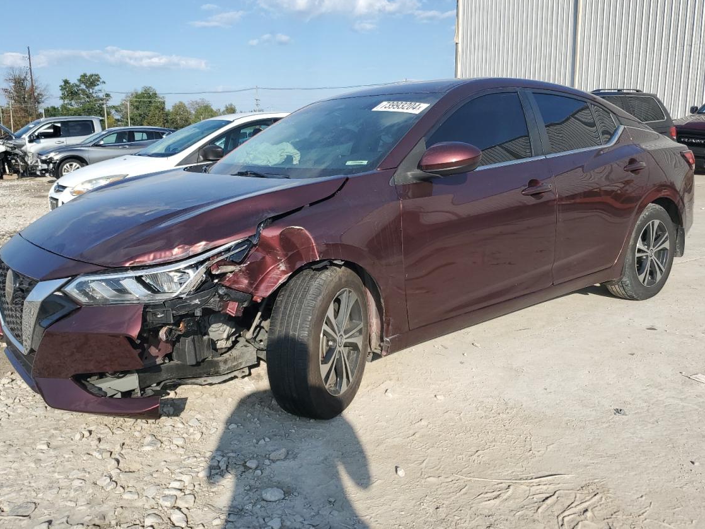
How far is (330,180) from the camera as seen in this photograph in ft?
10.8

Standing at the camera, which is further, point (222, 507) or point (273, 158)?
point (273, 158)

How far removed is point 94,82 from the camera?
69.6 m

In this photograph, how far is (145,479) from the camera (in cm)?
274

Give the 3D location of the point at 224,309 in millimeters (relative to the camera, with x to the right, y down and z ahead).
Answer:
(-583, 207, 2894)

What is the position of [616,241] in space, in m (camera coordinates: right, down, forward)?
(1.93, -0.17, 4.69)

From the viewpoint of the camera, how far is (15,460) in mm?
2899

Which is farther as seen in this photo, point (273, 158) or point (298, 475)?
point (273, 158)

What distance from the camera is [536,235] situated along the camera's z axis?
13.3 ft

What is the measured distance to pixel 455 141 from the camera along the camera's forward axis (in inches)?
141

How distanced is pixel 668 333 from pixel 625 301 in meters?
0.76

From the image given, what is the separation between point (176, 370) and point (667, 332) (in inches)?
133

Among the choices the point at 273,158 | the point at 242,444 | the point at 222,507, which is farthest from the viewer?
the point at 273,158

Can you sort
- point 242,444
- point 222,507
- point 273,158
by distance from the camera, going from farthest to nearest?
point 273,158 > point 242,444 > point 222,507

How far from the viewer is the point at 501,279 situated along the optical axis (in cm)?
390

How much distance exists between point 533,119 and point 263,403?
2522 millimetres

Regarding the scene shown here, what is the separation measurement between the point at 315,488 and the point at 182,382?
82 cm

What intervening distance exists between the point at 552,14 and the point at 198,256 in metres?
23.6

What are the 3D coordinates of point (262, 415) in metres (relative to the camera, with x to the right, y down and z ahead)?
(-0.47, 0.79, 3.31)

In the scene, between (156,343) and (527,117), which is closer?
(156,343)

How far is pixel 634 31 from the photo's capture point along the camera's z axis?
20920 millimetres

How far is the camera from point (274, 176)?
12.0 ft

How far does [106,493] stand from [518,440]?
186cm
